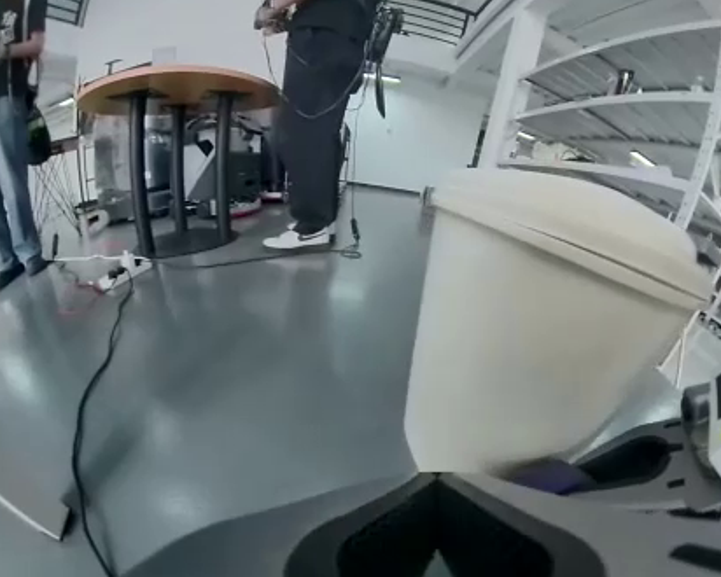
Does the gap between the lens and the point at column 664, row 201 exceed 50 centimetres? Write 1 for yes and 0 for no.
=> 1
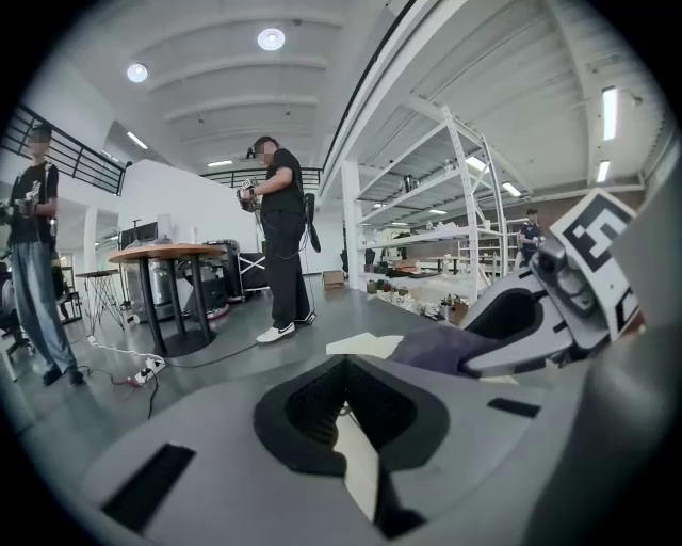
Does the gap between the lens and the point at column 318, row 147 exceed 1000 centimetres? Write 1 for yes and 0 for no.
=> 0
